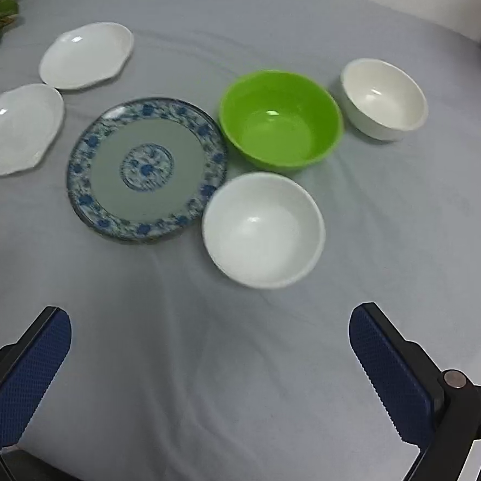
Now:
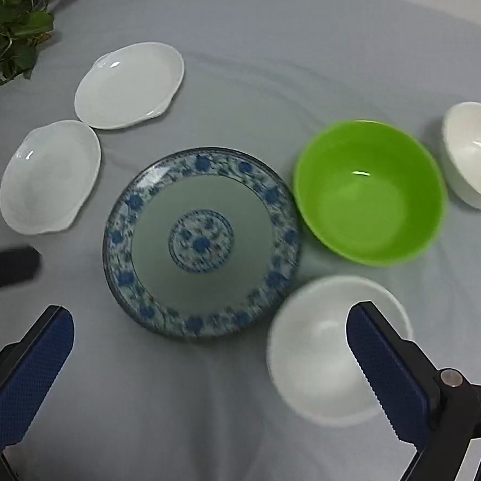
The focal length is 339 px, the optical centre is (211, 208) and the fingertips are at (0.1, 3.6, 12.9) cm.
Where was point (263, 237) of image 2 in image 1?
[197, 161]
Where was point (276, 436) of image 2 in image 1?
[219, 323]
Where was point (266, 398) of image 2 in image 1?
[207, 285]
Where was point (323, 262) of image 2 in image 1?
[244, 171]
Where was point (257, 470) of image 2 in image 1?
[208, 358]
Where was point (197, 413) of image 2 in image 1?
[149, 303]
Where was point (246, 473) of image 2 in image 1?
[198, 361]
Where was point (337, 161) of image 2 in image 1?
[253, 103]
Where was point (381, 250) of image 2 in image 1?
[290, 159]
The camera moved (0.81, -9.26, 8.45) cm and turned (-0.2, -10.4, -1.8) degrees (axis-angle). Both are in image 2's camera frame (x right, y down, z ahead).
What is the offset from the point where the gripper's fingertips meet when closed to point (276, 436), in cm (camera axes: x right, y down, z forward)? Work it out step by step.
In image 1: (219, 323)
Lens distortion: too large to triangulate
Depth ~ 26.6 cm
Right of the camera ~ 6.2 cm
Down from the camera ~ 21.9 cm
Offset = (right, down, depth) - fingertips = (6.2, 21.9, 26.6) - (0.1, 3.6, 12.9) = (6.1, 18.3, 13.7) cm
If I closed now, would that point be between the fingertips? no
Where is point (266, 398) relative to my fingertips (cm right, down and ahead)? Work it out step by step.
In image 1: (207, 285)
Lens distortion: too large to triangulate
Depth ~ 28.3 cm
Right of the camera ~ 5.3 cm
Down from the camera ~ 18.2 cm
Offset = (right, down, depth) - fingertips = (5.3, 18.2, 28.3) - (0.1, 3.6, 12.9) = (5.2, 14.6, 15.4) cm
If I closed now, would that point be between the fingertips? no
